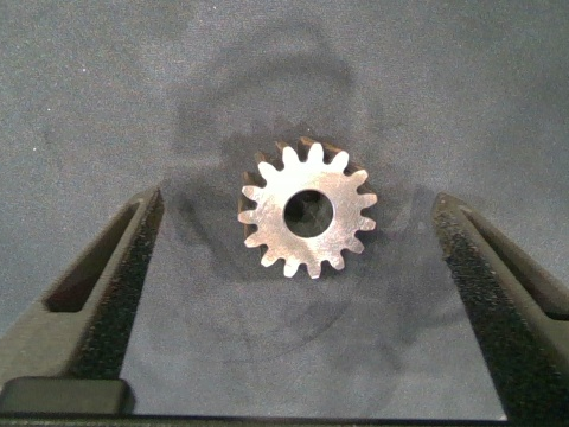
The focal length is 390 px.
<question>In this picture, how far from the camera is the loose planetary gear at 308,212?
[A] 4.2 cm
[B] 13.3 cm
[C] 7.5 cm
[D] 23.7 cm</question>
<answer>[B]</answer>
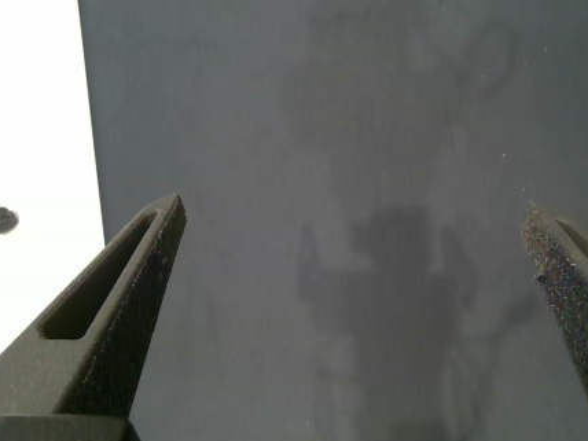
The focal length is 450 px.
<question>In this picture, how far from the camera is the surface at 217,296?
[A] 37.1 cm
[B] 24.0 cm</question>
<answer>[A]</answer>
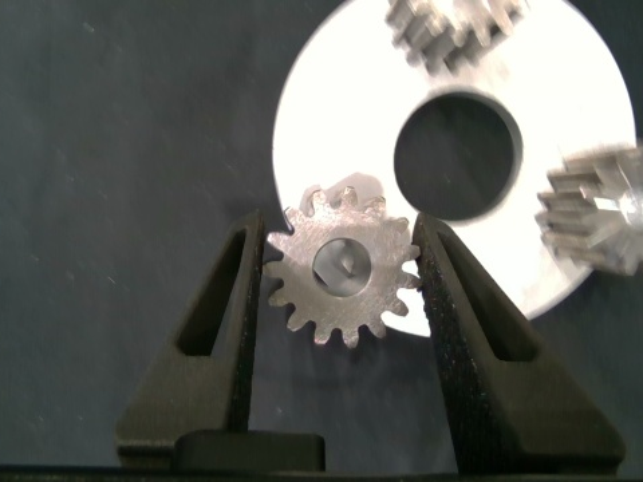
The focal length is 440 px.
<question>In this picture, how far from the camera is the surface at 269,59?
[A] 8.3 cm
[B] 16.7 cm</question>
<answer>[B]</answer>
